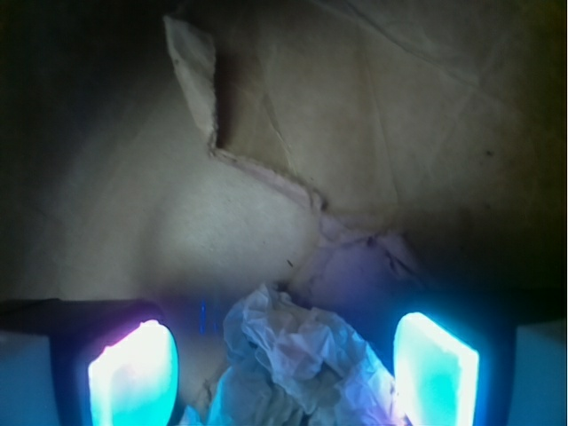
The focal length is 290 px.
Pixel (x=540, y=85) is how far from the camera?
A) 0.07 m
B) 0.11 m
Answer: A
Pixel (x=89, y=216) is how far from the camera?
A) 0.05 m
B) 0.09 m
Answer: B
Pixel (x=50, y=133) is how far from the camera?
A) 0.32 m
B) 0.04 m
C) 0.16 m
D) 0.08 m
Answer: D
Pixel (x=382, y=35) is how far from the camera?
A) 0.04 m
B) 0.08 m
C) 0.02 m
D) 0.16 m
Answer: B
